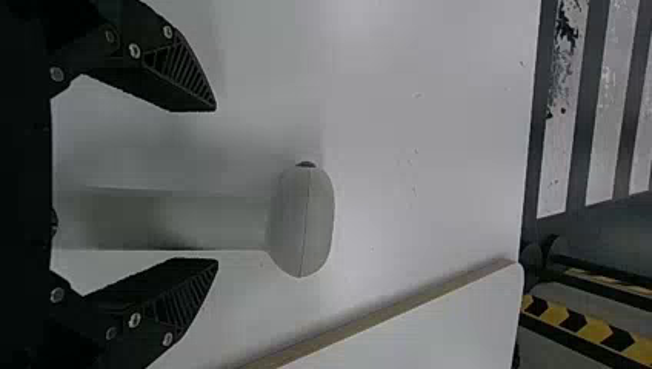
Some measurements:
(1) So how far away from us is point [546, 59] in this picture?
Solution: Approximately 6.2 feet.
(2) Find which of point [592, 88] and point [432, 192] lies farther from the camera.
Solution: Point [592, 88] is further away.
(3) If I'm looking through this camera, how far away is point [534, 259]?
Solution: About 6.7 feet from the camera.
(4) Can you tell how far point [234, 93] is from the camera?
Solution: About 0.7 feet from the camera.
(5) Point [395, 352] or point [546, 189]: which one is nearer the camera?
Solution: Looks like point [395, 352].
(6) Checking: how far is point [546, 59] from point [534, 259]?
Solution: It's about 3.9 feet.
